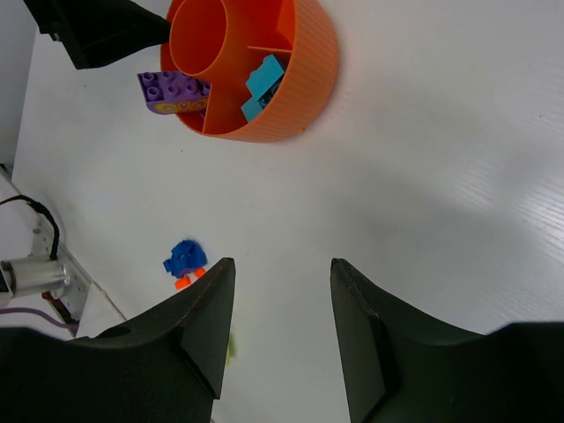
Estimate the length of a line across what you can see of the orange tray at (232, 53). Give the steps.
Real size ≈ 13.1 cm
Opposite edges: (181, 70), (336, 70)
Apparent size = 336 - 181 = 155 px
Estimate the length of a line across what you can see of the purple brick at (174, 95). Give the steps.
Real size ≈ 3.3 cm
Opposite edges: (173, 72), (175, 112)
Apparent size = √((175 - 173)² + (112 - 72)²) = 40 px
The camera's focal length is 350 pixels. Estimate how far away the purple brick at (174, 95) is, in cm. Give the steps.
Depth = focal length × real size / apparent size = 350 × 3.3 / 40 = 28.9 cm
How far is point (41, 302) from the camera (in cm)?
67.1
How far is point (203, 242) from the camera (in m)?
0.437
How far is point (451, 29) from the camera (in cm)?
27.5
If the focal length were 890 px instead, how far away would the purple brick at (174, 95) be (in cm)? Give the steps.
Depth = focal length × real size / apparent size = 890 × 3.3 / 40 = 73.4 cm
